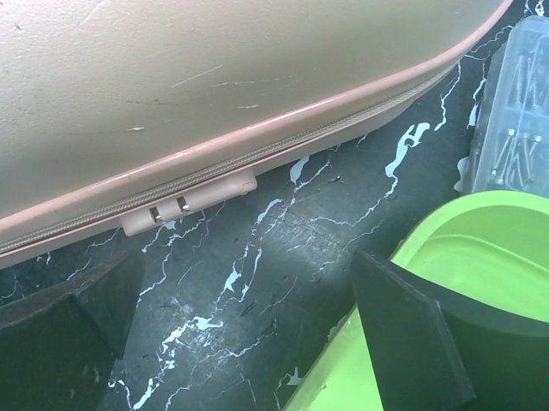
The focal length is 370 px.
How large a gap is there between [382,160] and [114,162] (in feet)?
0.709

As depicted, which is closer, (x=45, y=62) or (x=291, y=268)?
(x=45, y=62)

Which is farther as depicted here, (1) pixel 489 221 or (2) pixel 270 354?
(2) pixel 270 354

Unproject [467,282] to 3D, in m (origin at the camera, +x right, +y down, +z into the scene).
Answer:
(0.139, 0.056, 0.276)

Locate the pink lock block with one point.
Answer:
[187,199]

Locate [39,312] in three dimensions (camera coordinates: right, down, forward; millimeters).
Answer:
(-52, 24, 79)

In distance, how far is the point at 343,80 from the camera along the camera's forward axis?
0.135 meters

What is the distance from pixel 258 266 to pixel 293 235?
0.036m

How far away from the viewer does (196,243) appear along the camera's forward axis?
0.941ft

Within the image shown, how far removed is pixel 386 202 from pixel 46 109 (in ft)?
0.791

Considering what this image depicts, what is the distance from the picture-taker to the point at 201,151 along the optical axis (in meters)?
0.139

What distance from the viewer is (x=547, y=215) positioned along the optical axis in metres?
0.208

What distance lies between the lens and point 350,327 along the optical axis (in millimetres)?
200

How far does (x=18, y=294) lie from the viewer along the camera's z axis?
28.3 cm

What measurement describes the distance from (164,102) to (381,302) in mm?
91

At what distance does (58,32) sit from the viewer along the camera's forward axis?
0.088 meters

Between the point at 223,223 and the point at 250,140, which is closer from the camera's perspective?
the point at 250,140

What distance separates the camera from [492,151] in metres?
0.266
